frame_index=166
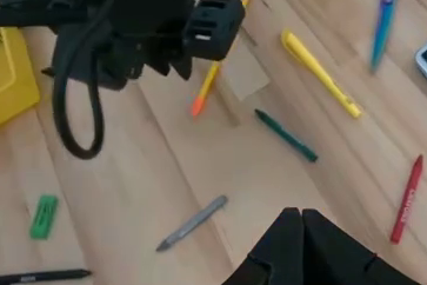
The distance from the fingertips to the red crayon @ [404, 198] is 272 mm.
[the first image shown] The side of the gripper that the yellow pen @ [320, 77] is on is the right.
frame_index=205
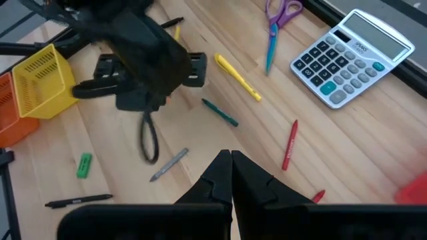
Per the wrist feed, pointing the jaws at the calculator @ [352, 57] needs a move up.
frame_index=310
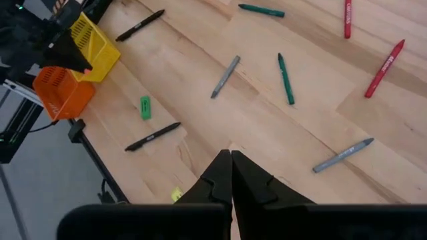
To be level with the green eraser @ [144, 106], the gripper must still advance 343 mm.
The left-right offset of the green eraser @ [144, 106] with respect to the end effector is 152 mm left.
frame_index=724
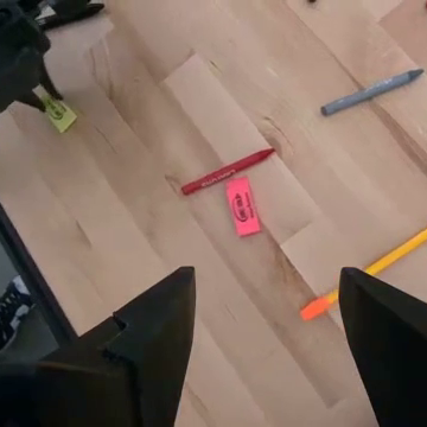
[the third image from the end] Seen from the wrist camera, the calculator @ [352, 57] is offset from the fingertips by 225 mm right.
